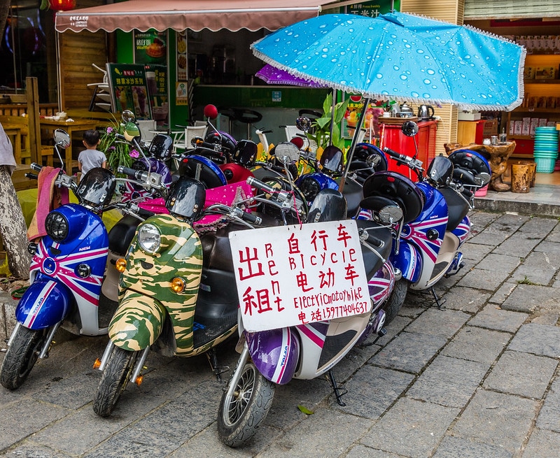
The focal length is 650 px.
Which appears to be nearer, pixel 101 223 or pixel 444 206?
pixel 101 223

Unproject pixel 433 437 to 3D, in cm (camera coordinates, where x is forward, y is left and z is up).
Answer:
(338, -80, -109)

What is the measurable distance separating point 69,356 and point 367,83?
260 centimetres

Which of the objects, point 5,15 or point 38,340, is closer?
point 38,340

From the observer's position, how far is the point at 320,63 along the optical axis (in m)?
3.74

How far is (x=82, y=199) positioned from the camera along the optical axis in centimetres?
385

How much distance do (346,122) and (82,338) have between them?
21.3 ft

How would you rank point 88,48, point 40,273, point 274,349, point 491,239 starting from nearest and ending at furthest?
1. point 274,349
2. point 40,273
3. point 491,239
4. point 88,48

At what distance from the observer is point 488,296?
5.62 m

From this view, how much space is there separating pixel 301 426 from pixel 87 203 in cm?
178

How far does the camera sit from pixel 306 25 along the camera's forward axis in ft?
14.0

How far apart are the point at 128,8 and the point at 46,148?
1.86 meters

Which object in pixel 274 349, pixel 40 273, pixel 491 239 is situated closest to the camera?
pixel 274 349

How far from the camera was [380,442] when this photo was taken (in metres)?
3.33

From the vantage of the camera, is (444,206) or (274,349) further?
(444,206)

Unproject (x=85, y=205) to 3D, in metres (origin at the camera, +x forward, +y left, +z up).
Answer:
(3.85, 1.15, 0.14)

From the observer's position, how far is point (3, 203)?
16.4ft

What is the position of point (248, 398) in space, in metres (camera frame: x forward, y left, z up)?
(3.28, 0.16, -0.86)

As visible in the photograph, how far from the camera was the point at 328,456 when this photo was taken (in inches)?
126

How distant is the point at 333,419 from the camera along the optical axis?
3.56 m

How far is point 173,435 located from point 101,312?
1.20 meters

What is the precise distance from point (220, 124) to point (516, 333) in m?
7.48

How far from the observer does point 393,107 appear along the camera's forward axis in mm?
9383
